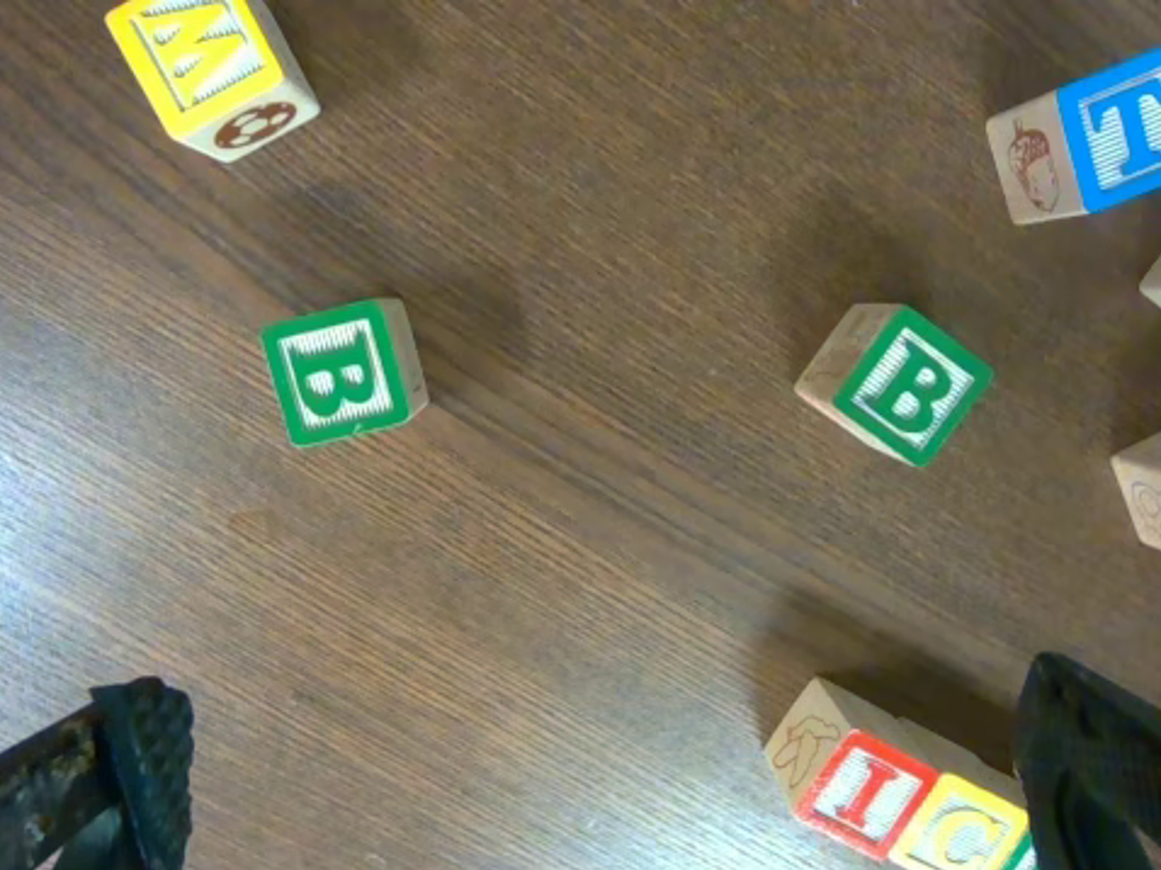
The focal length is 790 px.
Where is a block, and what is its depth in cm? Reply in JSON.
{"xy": [1094, 144], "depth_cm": 18.4}
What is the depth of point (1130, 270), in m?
0.220
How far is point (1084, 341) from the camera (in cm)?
22.3
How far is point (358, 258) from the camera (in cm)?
21.4
